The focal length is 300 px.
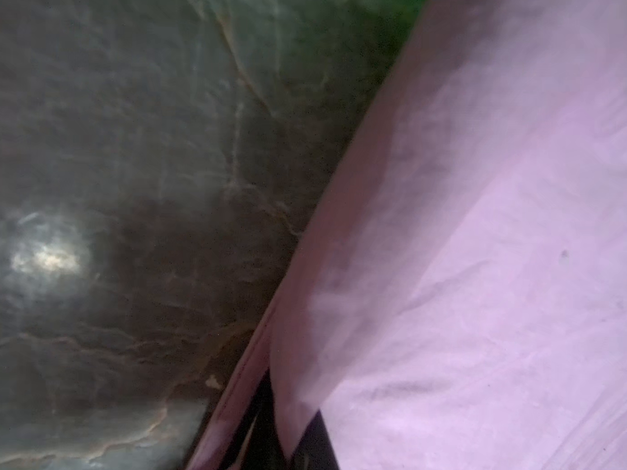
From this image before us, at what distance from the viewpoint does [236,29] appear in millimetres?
66

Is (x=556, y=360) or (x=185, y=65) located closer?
(x=185, y=65)

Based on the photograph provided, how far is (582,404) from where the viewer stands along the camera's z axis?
0.146 metres

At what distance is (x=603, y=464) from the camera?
18.9 cm

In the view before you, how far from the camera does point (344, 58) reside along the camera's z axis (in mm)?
78

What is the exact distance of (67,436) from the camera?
0.081m

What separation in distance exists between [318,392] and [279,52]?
0.086m

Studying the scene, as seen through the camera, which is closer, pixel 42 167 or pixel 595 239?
pixel 42 167

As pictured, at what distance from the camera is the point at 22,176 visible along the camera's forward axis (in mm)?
58

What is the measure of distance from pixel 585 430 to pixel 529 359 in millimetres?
89

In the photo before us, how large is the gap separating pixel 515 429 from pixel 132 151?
0.165 m

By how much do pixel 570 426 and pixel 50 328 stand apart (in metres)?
0.208

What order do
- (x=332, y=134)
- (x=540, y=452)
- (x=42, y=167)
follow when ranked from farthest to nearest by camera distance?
1. (x=540, y=452)
2. (x=332, y=134)
3. (x=42, y=167)

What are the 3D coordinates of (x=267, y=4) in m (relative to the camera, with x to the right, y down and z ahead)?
(-0.011, -0.049, 0.067)

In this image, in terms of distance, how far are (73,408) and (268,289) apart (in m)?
0.061

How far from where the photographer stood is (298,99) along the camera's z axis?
0.252 feet

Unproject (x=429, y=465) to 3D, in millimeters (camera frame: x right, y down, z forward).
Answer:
(42, 79, 117)

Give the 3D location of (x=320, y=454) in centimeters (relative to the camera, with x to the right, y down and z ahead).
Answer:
(0.1, 4.5, 6.8)

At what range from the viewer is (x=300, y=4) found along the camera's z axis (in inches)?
2.74

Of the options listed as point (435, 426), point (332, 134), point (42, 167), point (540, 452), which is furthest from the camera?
point (540, 452)

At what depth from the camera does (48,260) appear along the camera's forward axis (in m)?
0.065
